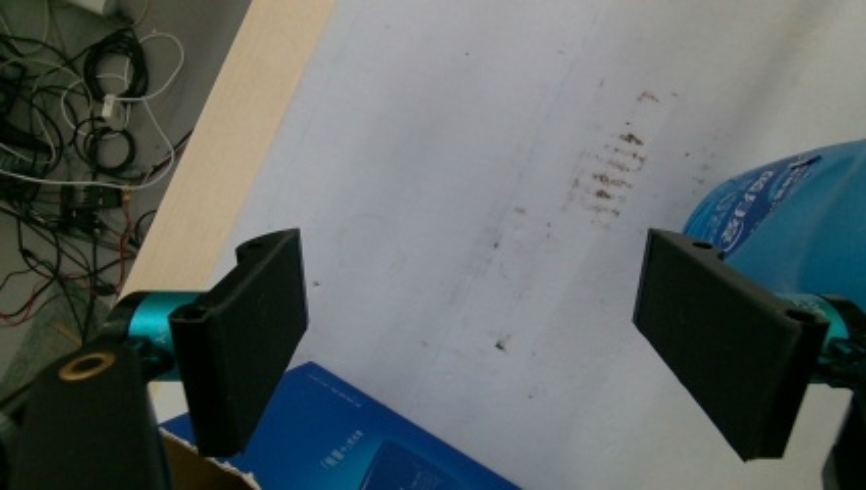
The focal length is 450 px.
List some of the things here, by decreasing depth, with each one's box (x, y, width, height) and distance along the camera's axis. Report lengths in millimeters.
1. black cable: [82, 29, 67, 71]; 1201 mm
2. black cable: [84, 127, 53, 51]; 1201 mm
3. blue box: [163, 363, 354, 127]; 273 mm

